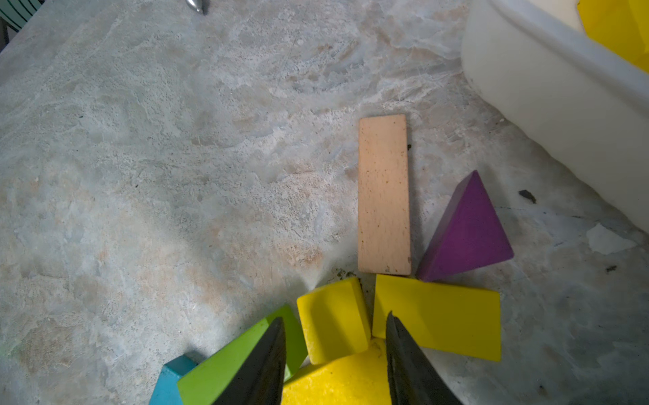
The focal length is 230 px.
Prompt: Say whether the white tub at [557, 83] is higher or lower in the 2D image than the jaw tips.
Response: higher

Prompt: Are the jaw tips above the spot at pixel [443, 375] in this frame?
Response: yes

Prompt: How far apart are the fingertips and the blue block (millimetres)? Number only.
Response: 116

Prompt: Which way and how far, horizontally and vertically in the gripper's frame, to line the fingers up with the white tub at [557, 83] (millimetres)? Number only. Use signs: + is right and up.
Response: 93, 86

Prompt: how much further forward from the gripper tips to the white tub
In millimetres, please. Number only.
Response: 42

